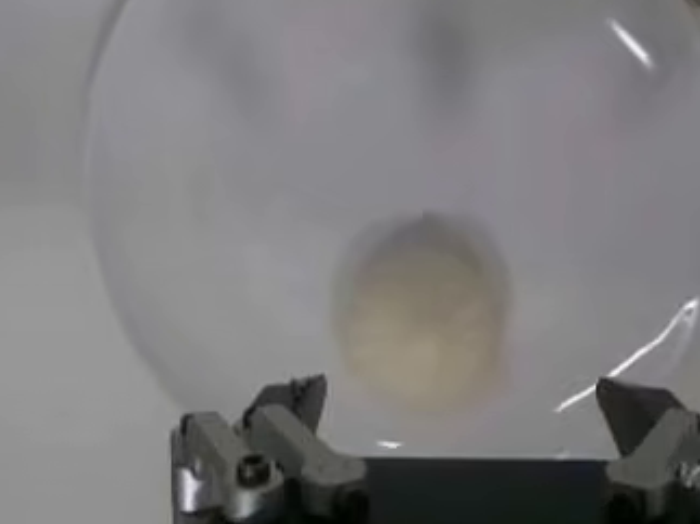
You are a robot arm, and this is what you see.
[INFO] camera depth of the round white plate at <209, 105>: 35.2 centimeters.
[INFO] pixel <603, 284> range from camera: 37.5 centimeters.
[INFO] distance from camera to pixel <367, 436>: 37.7 centimeters.
